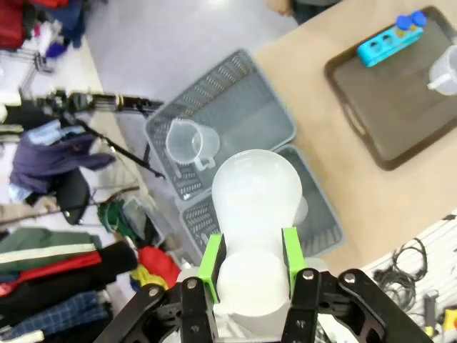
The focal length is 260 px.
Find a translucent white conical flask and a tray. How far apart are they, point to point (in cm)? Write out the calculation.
Translucent white conical flask: pixel (255, 184), depth ≈ 19.2 cm
Tray: pixel (232, 100), depth ≈ 64.0 cm
Gap across the image ≈ 19.7 cm
Depth gap = 64.0 − 19.2 = 44.8 cm
Distance = √(gap across the image² + depth gap²) = √(19.7² + 44.8²) = 48.9 cm
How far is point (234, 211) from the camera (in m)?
0.17
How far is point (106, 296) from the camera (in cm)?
220.7
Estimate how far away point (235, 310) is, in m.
0.12
